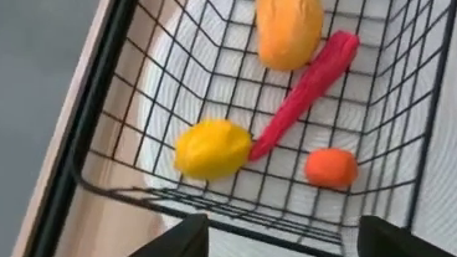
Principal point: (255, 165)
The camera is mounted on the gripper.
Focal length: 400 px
[request] Camera-frame coordinates of the lemon (x right, y down, z forward), in metres?
[reply] -0.035, -0.014, 0.338
[request] Express the red pepper's location in a fingertip-centered frame whose axes match the camera (x right, y down, z forward). Units: metres.
[reply] 0.033, -0.083, 0.235
